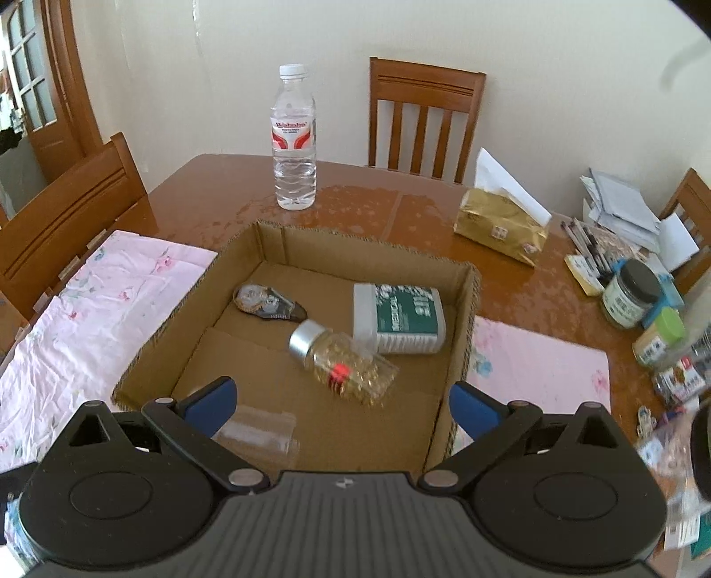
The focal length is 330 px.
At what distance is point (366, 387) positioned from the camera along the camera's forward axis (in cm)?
23.8

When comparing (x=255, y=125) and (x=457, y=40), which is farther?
(x=255, y=125)

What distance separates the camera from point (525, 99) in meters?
0.831

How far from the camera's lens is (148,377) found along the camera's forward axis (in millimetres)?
244

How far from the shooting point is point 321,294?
36.0 centimetres

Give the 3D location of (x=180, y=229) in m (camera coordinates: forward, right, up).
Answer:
(0.465, -0.261, 0.119)

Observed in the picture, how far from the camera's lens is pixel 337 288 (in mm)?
366

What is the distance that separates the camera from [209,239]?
0.446 meters

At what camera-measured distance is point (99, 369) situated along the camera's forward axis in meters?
0.298

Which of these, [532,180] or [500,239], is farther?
[532,180]

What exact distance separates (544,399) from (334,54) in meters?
1.176

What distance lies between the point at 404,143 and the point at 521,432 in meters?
1.166

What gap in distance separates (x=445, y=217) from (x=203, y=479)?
492 mm

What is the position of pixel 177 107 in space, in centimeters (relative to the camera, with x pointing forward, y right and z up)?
(119.5, -79.0, 92.4)

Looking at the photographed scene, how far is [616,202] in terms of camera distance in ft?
2.473

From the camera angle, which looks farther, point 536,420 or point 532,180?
point 532,180

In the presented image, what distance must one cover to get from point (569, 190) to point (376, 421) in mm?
1234

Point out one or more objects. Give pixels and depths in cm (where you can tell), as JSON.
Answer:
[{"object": "green label", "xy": [399, 318], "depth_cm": 28.4}, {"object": "water bottle", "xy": [293, 138]}, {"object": "brown wooden table", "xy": [213, 182], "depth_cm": 55.4}, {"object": "cardboard box", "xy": [285, 248], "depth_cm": 36.7}, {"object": "clear jar", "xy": [256, 433]}, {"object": "small dark tape dispenser", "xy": [268, 303], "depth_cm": 33.5}]
